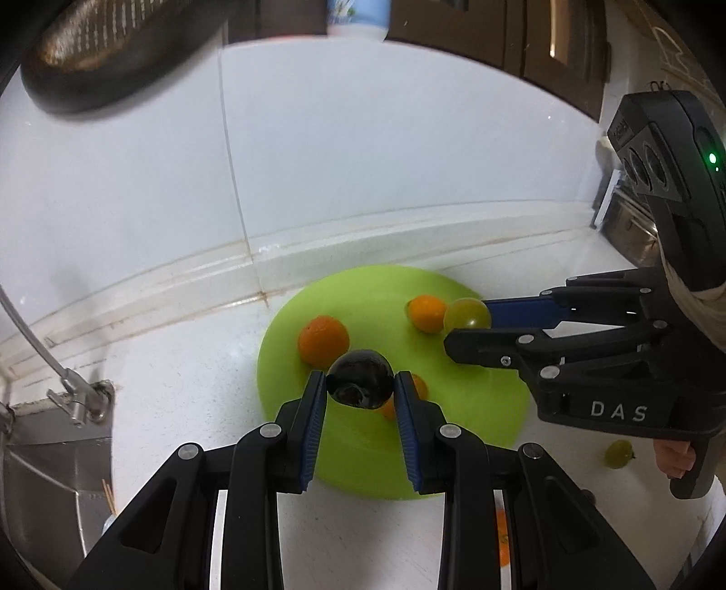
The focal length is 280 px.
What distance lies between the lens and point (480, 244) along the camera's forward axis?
358 mm

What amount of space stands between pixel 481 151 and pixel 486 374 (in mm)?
252

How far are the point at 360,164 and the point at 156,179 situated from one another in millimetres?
186

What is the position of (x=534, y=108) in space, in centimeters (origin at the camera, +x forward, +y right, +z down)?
(24.4, 23.2, -26.4)

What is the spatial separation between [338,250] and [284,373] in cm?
14.1

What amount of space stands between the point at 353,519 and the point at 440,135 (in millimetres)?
343

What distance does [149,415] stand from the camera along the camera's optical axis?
0.176 metres

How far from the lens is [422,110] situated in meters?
0.218

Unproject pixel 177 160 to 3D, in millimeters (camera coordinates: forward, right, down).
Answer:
(168, -148, -119)

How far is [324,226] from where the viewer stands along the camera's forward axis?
0.887ft

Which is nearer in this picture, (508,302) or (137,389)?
(508,302)

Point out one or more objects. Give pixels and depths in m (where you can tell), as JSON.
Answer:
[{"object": "lime-green plate", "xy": [477, 408], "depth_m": 0.187}, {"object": "small green fruit", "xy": [619, 454]}, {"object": "dark plum", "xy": [360, 379], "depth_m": 0.108}]

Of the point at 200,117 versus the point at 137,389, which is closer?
the point at 200,117

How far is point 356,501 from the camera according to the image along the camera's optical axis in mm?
148

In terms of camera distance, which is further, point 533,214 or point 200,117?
point 533,214

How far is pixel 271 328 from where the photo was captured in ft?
0.732

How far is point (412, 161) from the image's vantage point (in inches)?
10.07

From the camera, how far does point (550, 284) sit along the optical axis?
0.308 metres
